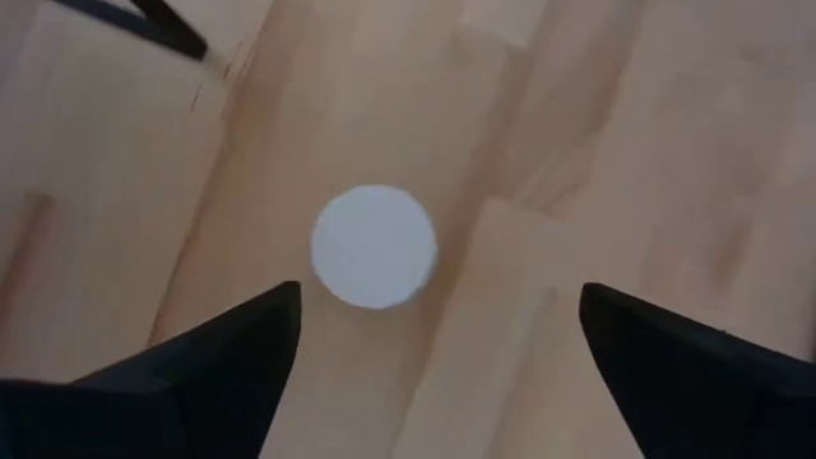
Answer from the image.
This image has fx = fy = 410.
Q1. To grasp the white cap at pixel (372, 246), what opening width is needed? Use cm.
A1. Close to 4.5 centimetres.

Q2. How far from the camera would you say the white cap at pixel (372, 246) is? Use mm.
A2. Its depth is about 148 millimetres.

